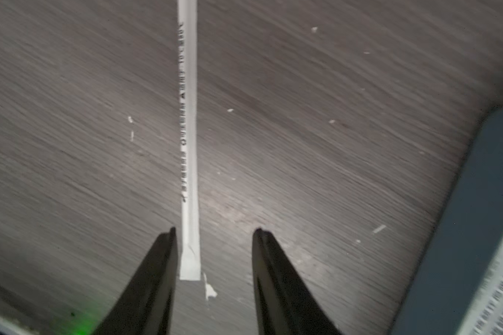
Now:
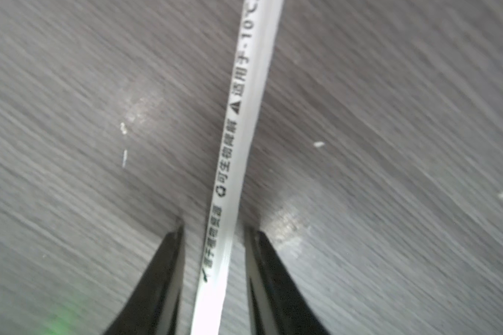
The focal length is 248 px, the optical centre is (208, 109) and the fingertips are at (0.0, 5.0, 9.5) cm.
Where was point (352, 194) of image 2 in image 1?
[255, 135]
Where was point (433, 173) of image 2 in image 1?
[292, 115]
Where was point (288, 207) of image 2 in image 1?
[224, 150]
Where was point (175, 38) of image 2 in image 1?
[151, 69]
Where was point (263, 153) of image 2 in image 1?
[203, 120]
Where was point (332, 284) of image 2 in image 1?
[260, 195]
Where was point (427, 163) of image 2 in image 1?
[287, 110]
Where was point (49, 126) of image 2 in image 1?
[91, 124]
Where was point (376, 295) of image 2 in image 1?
[288, 198]
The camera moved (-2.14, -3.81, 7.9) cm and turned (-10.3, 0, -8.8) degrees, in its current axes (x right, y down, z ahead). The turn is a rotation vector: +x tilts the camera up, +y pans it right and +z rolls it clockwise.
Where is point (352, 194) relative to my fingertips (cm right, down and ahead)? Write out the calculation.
In image 1: (255, 135)
Lens distortion: small
Without the rotation = (255, 135) rotated by (10.3, 0, 8.8) degrees = (254, 97)
Parallax in x = 254 - 352 = -98 px
Pixels from centre = 254 - 208 = 46 px
Depth = (focal length * move right - pixels from centre * move ahead) / parallax = (248 * (-2.14) - 46 * 7.9) / (-98) = (-530.72 - 363.4) / (-98) = -894.12 / (-98) = 9.1 cm
Right of the camera = (x - centre x) * depth / focal length = (352 - 208) * 9.1 / 248 = 5.3 cm
Down from the camera = (y - centre y) * depth / focal length = (194 - 109) * 9.1 / 248 = 3.1 cm
Offset = (right, down, depth) - fingertips = (5.3, 3.1, 9.1) - (0.0, 5.0, 9.5) = (5.3, -1.9, -0.4) cm
Between the fingers? no
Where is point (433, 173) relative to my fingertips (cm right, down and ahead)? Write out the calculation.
In image 1: (292, 115)
Lens distortion: small
Without the rotation = (292, 115) rotated by (10.3, 0, 8.8) degrees = (294, 83)
Parallax in x = 294 - 433 = -139 px
Pixels from centre = 294 - 208 = 86 px
Depth = (focal length * move right - pixels from centre * move ahead) / parallax = (248 * (-2.14) - 86 * 7.9) / (-139) = (-530.72 - 679.4) / (-139) = -1210.12 / (-139) = 8.7 cm
Right of the camera = (x - centre x) * depth / focal length = (433 - 208) * 8.7 / 248 = 7.9 cm
Down from the camera = (y - centre y) * depth / focal length = (173 - 109) * 8.7 / 248 = 2.2 cm
Offset = (right, down, depth) - fingertips = (7.9, 2.2, 8.7) - (0.0, 5.0, 9.5) = (7.9, -2.8, -0.8) cm
Between the fingers? no
